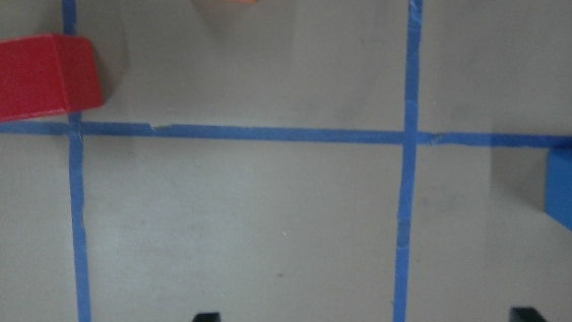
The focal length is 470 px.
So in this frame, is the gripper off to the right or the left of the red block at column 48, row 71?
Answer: Right.
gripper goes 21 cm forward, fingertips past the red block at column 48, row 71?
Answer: Yes.
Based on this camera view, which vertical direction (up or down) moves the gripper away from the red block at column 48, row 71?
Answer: Down.
